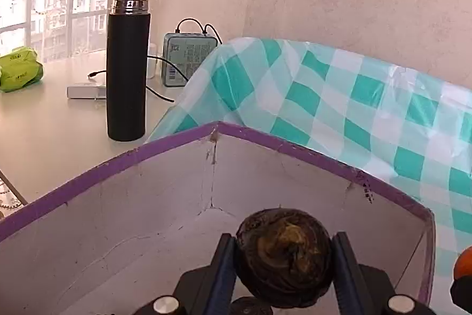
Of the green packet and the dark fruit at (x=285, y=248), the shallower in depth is the dark fruit.
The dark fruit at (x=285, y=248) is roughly 3 centimeters across.
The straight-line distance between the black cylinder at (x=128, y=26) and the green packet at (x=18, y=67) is 48 centimeters.
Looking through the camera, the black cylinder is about 40 centimeters away.
